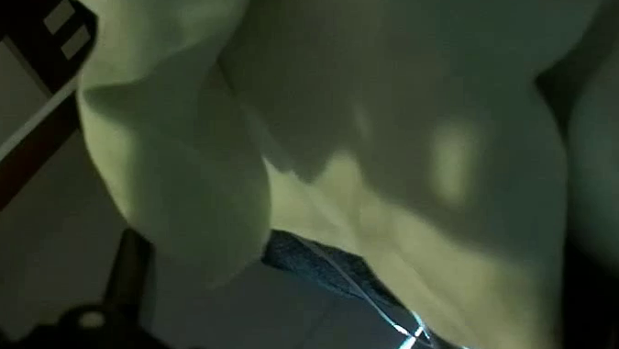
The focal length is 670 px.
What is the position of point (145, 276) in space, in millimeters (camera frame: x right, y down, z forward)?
(-32, 20, 129)

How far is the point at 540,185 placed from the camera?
0.133 metres

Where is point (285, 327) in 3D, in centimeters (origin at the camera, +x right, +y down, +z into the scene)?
(-5.5, 33.7, 149.3)

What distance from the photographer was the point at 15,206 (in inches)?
63.08

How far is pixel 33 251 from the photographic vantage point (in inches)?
62.46

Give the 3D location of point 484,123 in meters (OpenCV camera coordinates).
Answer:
(0.031, -0.009, 0.129)

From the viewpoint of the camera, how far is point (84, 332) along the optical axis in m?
0.106

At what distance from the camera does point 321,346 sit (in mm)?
1482

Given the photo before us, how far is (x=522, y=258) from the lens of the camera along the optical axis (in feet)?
0.444

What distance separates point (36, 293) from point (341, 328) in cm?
73.9

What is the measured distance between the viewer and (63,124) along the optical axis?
156.3cm

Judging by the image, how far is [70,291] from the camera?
1.577m

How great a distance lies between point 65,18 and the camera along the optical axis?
1.270 metres

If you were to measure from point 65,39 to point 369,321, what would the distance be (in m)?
0.874
